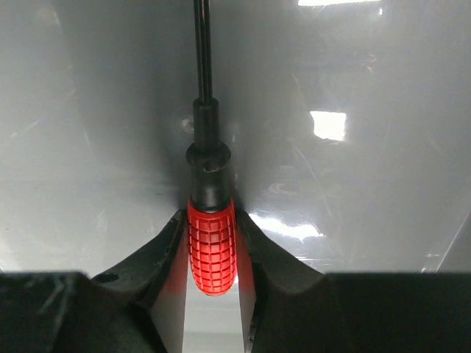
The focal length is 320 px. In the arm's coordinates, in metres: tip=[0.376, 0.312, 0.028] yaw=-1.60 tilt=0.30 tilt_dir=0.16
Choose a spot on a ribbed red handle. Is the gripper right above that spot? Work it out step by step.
Ribbed red handle: at (212, 250)
Going straight down, the gripper lands at: (216, 215)
Error right in the picture ≈ -0.001 m
Error up in the picture ≈ -0.005 m
Picture right, in the arm's axes = (cos(yaw), sin(yaw)) = (cos(-1.60), sin(-1.60)) = (-0.029, -1.000)
Picture up, in the arm's axes = (-sin(yaw), cos(yaw)) = (1.000, -0.029)
Move = error right × picture right + error up × picture up = -0.001 × (-0.029, -1.000) + (-0.005) × (1.000, -0.029) = (-0.005, 0.001) m
Goal = tip + move = (0.376, 0.312) + (-0.005, 0.001) = (0.371, 0.313) m
Distance to move = √((-0.005)² + 0.001²) = 0.005 m
Lined up (within 0.02 m)? 0.005 < 0.02, so yes
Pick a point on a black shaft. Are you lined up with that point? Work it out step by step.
Black shaft: at (202, 51)
Going straight down, the gripper lands at: (216, 215)
Error right in the picture ≈ -0.003 m
Error up in the picture ≈ 0.075 m
Picture right, in the arm's axes = (cos(yaw), sin(yaw)) = (cos(-1.60), sin(-1.60)) = (-0.029, -1.000)
Picture up, in the arm's axes = (-sin(yaw), cos(yaw)) = (1.000, -0.029)
Move = error right × picture right + error up × picture up = -0.003 × (-0.029, -1.000) + 0.075 × (1.000, -0.029) = (0.075, 0.001) m
Goal = tip + move = (0.376, 0.312) + (0.075, 0.001) = (0.451, 0.313) m
Distance to move = √(0.075² + 0.001²) = 0.075 m
Lined up (within 0.02 m)? 0.075 ≥ 0.02, so no
